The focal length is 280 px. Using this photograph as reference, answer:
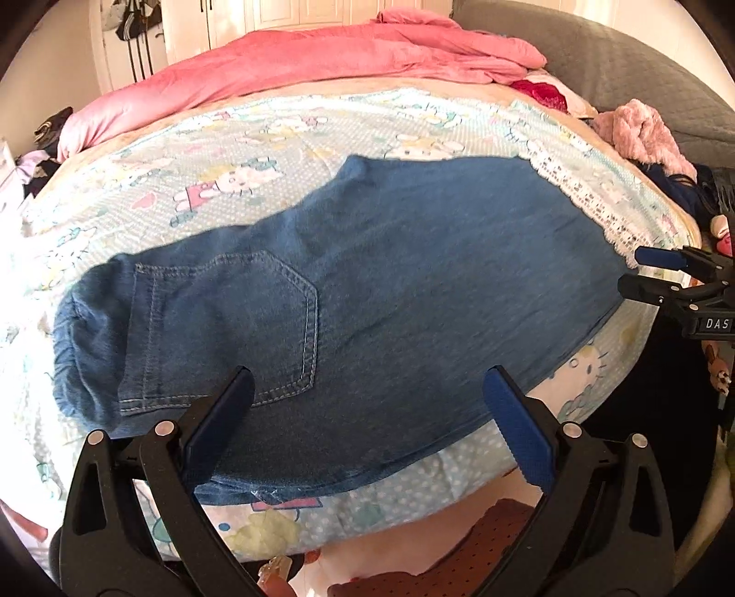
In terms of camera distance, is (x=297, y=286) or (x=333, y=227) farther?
(x=333, y=227)

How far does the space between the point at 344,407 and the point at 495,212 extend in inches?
7.89

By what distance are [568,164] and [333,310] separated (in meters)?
0.47

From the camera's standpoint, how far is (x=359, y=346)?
14.6cm

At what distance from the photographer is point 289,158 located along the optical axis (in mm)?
288

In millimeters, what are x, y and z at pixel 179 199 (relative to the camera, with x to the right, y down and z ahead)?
(-199, -100, 241)

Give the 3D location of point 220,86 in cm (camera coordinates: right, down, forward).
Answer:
(-35.4, -50.2, 47.9)

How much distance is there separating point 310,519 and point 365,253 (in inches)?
6.35

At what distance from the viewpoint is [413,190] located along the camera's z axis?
9.18 inches

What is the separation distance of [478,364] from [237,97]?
72.3 centimetres

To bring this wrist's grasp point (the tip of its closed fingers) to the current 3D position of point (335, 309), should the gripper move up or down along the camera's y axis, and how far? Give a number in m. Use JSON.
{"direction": "up", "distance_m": 0.026}

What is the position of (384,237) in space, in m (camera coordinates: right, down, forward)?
(0.012, -0.038, 0.192)

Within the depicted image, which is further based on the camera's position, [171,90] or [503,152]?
[171,90]

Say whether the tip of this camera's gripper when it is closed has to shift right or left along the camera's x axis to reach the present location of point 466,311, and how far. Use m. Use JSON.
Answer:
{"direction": "right", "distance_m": 0.060}

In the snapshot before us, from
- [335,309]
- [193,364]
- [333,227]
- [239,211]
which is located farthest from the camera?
[239,211]

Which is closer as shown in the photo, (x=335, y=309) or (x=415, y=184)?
(x=335, y=309)

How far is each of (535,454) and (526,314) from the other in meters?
0.12

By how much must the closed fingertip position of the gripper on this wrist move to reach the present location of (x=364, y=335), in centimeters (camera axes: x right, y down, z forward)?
(-0.1, -1.2, 1.9)

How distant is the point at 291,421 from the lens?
0.12 metres

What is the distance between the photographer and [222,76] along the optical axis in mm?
469

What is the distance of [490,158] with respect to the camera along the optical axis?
11.44 inches

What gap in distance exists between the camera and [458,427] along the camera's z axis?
0.410 feet

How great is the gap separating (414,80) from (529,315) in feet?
2.61

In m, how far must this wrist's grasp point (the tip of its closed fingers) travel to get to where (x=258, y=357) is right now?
0.06

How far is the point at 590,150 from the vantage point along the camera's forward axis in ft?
1.39

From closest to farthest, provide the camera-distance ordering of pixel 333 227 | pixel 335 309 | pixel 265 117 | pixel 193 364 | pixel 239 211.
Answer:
pixel 193 364
pixel 335 309
pixel 333 227
pixel 239 211
pixel 265 117

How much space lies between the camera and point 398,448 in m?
0.12
